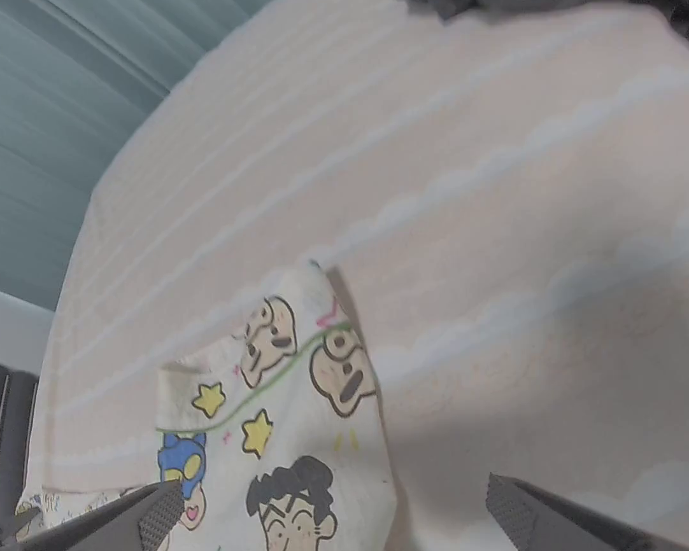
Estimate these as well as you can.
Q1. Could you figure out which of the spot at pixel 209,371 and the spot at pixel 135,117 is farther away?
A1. The spot at pixel 135,117 is more distant.

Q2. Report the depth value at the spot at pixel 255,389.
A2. It's about 16.5 centimeters away.

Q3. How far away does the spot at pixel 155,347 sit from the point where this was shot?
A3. 25.9 centimeters.

